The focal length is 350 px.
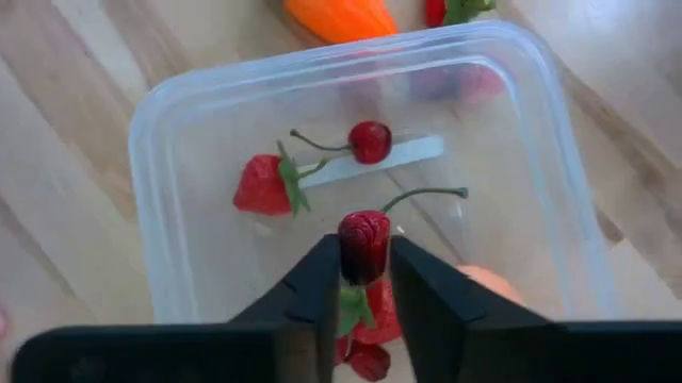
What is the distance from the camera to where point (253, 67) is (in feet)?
0.524

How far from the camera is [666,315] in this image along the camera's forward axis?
0.202 m

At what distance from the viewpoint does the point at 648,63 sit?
8.43 inches

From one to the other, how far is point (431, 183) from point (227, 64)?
0.138m

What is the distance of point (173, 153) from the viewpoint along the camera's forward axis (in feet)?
0.640

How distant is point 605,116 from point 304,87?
183 millimetres

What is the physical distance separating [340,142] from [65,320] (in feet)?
0.589

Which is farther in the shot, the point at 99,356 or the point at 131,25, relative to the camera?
the point at 131,25

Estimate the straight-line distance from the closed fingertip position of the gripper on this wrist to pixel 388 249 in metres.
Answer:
0.005

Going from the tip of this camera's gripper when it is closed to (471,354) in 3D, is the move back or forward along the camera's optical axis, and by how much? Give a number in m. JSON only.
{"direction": "back", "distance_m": 0.052}

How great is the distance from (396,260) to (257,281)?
0.119m

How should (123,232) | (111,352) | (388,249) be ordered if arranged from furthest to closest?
(123,232)
(388,249)
(111,352)

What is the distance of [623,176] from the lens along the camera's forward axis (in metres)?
0.207

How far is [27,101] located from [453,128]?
246 millimetres

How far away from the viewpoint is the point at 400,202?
200 mm

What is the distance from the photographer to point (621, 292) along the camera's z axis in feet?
0.662

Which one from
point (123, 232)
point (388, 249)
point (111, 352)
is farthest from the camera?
point (123, 232)

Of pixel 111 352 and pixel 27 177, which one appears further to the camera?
pixel 27 177

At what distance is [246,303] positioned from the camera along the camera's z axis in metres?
0.191

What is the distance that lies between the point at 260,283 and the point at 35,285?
0.122 meters

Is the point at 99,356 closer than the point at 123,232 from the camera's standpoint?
Yes

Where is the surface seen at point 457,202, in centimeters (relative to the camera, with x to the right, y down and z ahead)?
(6.9, 0.6, 20.2)

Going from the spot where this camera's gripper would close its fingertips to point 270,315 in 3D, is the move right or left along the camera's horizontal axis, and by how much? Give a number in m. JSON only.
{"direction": "left", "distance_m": 0.022}

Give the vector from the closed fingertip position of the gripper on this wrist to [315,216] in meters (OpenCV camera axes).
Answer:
(-0.024, -0.005, 0.088)

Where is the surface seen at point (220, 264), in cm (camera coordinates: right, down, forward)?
(-6.6, 4.0, 19.2)

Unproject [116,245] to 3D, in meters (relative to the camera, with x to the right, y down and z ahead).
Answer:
(-0.123, 0.029, 0.191)

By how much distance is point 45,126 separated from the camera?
0.641ft
